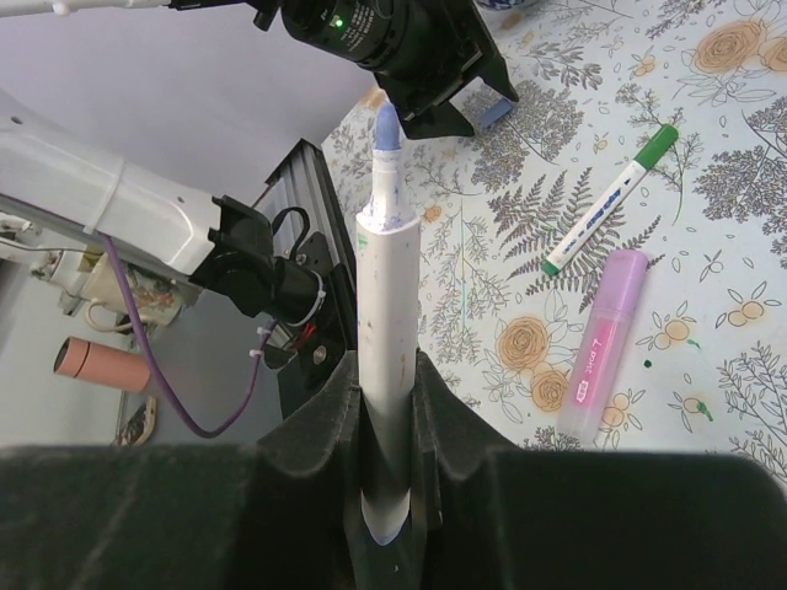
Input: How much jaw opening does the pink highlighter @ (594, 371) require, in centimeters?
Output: 2.2 centimeters or so.
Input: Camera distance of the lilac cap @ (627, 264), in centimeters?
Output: 28.7 centimeters.
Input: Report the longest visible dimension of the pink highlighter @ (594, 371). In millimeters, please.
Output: About 116 millimeters, I think.
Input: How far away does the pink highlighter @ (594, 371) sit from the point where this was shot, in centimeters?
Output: I'd say 28.0 centimeters.
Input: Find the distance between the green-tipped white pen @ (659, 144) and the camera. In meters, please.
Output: I'd say 0.314 meters.
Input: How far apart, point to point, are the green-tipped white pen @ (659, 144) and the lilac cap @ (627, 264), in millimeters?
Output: It's about 92 millimeters.
